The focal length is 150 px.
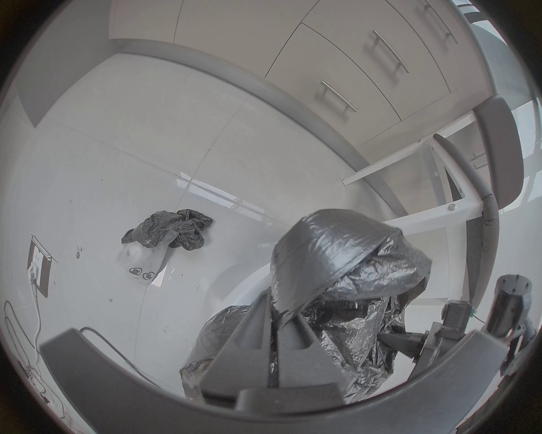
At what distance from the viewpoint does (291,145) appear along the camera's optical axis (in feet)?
1.666

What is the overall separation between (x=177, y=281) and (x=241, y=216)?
8.29 inches

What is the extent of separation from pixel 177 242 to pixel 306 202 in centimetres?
38.6

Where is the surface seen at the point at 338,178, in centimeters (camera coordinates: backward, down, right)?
(-60.4, -16.9, 30.2)

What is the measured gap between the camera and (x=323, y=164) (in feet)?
1.888

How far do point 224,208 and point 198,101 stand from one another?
0.380 meters

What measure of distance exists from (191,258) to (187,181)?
0.180 meters

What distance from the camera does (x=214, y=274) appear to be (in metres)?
0.299

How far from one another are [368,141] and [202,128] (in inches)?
23.97

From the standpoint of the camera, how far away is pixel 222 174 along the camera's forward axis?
36.1cm

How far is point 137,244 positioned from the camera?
0.181m

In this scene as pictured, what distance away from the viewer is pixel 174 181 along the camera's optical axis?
0.985ft

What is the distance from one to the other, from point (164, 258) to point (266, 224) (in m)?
0.255

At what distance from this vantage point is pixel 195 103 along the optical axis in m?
0.362

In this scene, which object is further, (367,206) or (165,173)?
(367,206)

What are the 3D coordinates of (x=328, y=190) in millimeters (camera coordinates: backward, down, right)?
(-546, -103, 225)

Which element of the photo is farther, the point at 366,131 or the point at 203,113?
the point at 366,131

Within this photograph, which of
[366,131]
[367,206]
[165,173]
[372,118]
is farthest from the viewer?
[367,206]

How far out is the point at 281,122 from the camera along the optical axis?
0.518 metres

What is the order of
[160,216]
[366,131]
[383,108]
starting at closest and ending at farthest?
[160,216]
[383,108]
[366,131]

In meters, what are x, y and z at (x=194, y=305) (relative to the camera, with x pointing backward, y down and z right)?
(-0.263, 0.189, -0.164)

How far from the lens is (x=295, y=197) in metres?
0.458

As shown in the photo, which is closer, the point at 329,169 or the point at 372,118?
the point at 372,118
